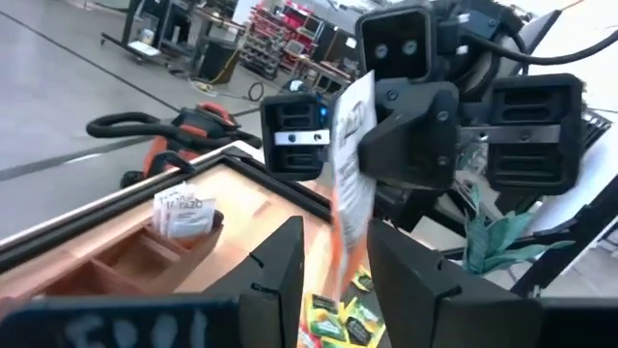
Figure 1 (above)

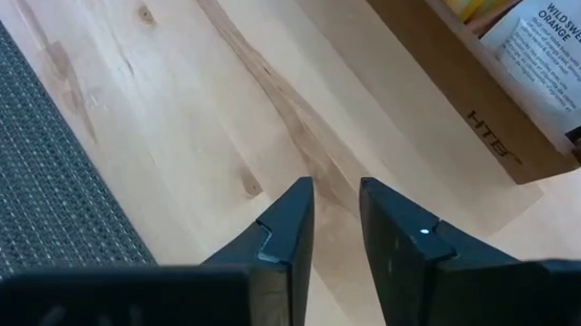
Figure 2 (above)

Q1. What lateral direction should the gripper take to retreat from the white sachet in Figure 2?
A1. Left

